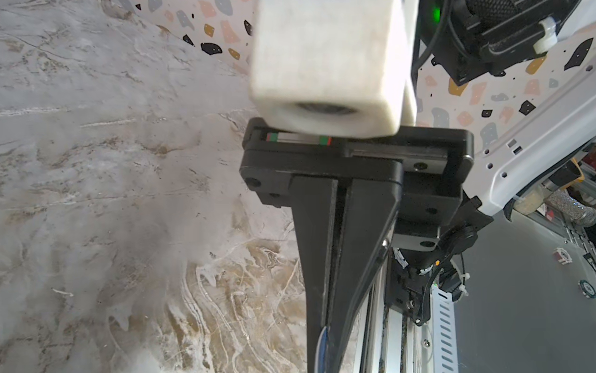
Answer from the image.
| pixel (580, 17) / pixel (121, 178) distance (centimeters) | 45 |
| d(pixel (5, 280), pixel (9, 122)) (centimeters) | 20 |
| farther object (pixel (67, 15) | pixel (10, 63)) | pixel (67, 15) |
